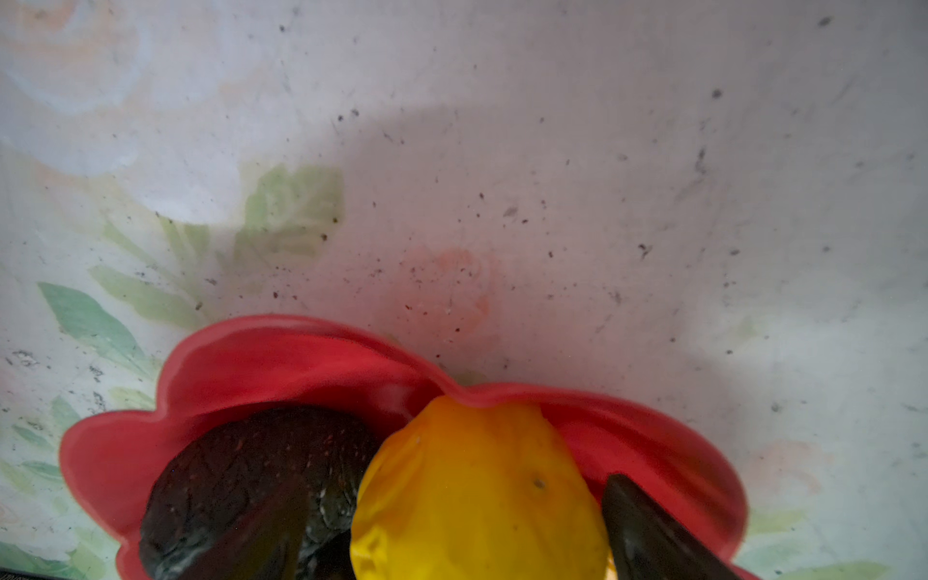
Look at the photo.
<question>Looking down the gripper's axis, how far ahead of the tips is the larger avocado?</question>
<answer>1.3 cm.</answer>
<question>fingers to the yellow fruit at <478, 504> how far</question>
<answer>1.4 cm.</answer>
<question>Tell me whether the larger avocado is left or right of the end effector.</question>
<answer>Left.</answer>
